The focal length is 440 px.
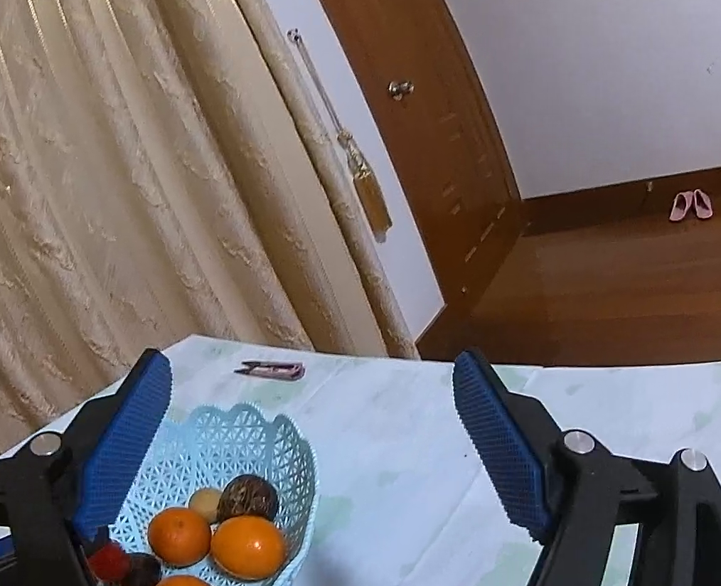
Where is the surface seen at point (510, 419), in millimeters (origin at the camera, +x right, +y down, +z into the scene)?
(32, 27, 86)

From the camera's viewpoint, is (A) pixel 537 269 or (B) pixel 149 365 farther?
(A) pixel 537 269

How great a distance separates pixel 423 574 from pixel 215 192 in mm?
797

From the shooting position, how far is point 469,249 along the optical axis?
1838 mm

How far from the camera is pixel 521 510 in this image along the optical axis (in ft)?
0.249

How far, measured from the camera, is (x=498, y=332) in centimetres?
165.2

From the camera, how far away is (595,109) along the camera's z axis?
5.944 ft

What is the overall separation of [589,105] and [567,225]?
26.11 inches

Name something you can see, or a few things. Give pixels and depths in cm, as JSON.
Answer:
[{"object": "wooden door", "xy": [385, 60], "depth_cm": 147.6}, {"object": "tomato", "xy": [109, 557], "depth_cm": 19.3}, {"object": "basket", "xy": [257, 437], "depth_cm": 27.4}]

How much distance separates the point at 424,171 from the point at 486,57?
94.1cm

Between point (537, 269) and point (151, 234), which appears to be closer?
point (151, 234)

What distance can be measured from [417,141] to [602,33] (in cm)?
115.4

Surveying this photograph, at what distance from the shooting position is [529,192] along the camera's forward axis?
226.2cm

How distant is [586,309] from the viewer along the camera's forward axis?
152.9 cm

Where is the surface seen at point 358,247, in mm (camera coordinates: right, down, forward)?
(-4, -109, 1045)

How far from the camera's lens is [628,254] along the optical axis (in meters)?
1.693

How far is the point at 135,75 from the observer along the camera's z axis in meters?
0.713

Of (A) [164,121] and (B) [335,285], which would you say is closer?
(A) [164,121]
